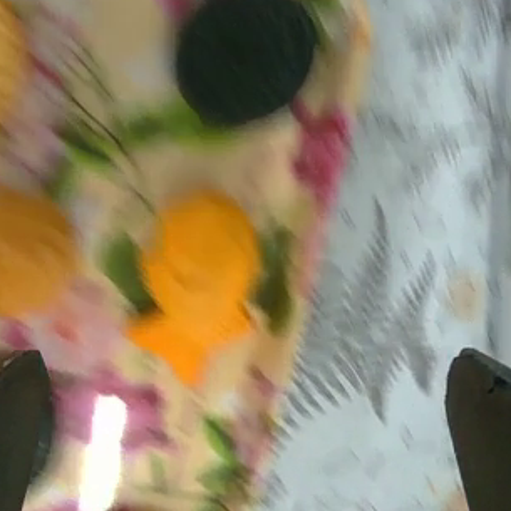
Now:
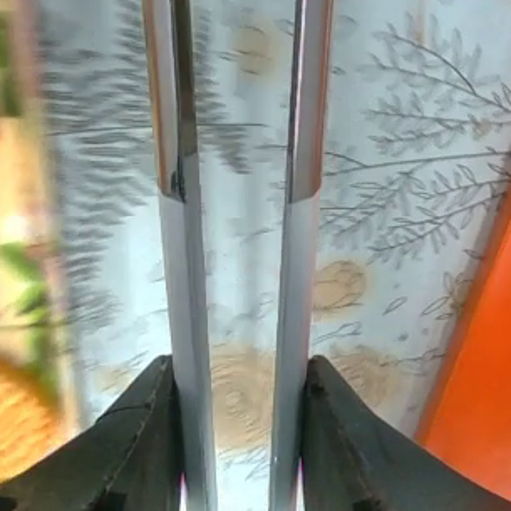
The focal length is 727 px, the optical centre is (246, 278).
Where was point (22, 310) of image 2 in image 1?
[201, 481]
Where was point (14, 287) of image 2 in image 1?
[205, 457]
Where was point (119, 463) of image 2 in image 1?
on the gripper
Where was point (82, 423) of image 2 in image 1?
out of view
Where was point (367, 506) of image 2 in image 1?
on the gripper
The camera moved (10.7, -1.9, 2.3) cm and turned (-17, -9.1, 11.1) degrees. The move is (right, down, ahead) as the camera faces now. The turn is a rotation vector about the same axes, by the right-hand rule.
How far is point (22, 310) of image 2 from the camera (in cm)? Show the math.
Same point in image 1: (201, 481)
Lens distortion: small
With the camera's turn undone = (201, 481) rotated by (17, 9.1, -11.1) degrees = (335, 255)
Shift in x = 335 − 22 = 313 px
Pixels from centre = 335 − 246 = 89 px
Depth = (focal length × move right − pixels from centre × move ahead) / shift = (727 × 10.7 − 89 × 2.3) / 313 = (7778.9 − 204.7) / 313 = 7574.2 / 313 = 24.2 cm
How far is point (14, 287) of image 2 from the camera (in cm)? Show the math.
Same point in image 1: (205, 457)
Lens distortion: small
With the camera's turn undone = (205, 457) rotated by (17, 9.1, -11.1) degrees = (334, 232)
Shift in x = 334 − 14 = 320 px
Pixels from centre = 334 − 246 = 88 px
Depth = (focal length × move right − pixels from centre × move ahead) / shift = (727 × 10.7 − 88 × 2.3) / 320 = (7778.9 − 202.4) / 320 = 7576.5 / 320 = 23.7 cm
